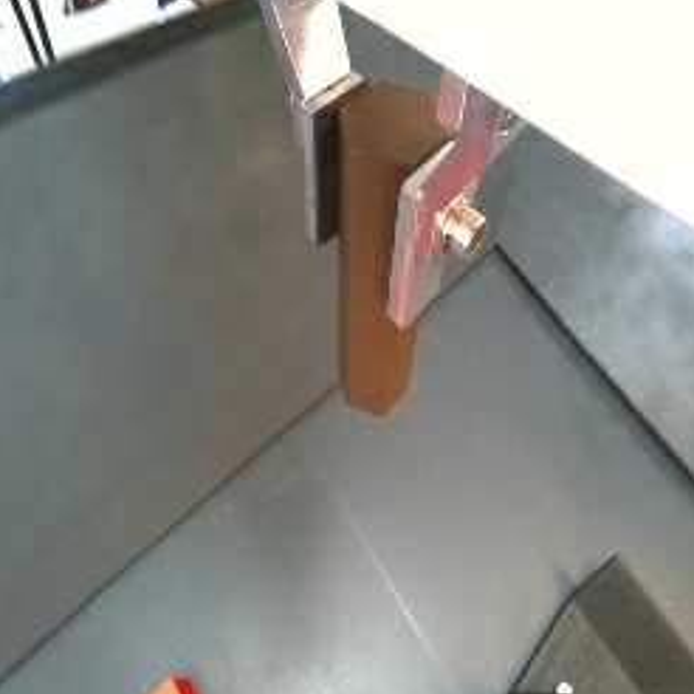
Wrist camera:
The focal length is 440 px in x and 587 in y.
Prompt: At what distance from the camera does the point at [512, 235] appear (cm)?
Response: about 44.6 centimetres

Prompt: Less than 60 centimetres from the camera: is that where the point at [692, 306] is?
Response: yes

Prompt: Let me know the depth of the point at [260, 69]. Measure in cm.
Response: about 28.9 centimetres

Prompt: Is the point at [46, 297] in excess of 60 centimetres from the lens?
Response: no

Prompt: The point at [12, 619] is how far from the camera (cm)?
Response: about 26.0 centimetres

